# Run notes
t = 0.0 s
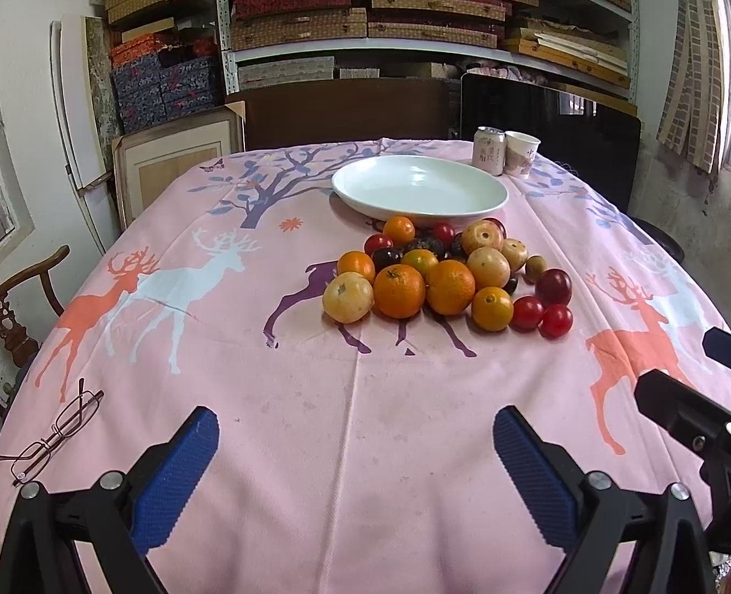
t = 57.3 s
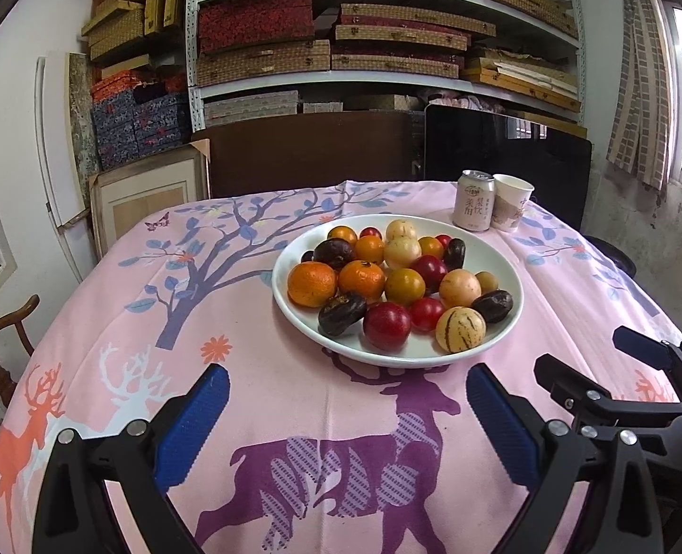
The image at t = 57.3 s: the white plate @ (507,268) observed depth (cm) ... 28.5
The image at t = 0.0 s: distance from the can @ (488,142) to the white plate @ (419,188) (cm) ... 19.7
